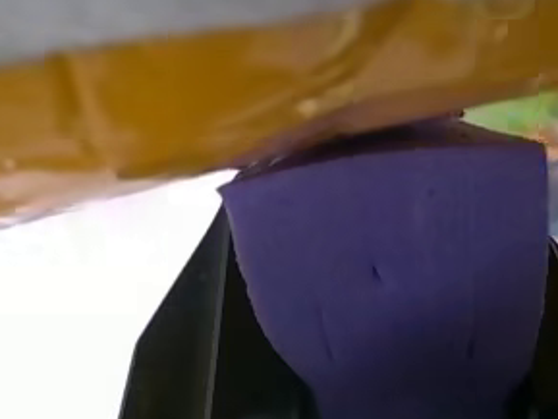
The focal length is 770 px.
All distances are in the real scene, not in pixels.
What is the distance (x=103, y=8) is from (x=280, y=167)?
1.8 centimetres

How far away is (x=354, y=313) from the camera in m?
0.06

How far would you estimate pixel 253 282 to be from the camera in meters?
0.06

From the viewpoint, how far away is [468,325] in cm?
6.5

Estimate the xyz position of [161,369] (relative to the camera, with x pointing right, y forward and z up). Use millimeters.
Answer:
(-10, 65, -13)

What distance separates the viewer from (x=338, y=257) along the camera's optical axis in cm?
6.2

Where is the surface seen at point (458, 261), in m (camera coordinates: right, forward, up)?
(0.014, 0.062, -0.004)

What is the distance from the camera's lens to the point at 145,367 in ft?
0.22

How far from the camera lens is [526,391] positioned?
0.07 metres

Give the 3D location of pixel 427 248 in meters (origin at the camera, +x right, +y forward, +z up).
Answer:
(0.012, 0.062, -0.003)

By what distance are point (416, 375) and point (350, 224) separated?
1.5cm

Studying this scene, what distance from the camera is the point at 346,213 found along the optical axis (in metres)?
0.06

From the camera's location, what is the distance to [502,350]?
0.219ft

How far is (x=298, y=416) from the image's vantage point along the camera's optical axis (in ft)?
0.21
